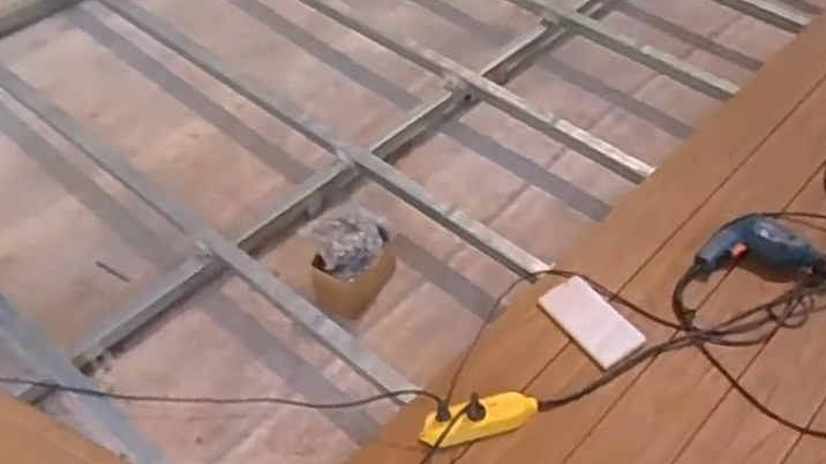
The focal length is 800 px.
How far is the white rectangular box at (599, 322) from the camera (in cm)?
153.9
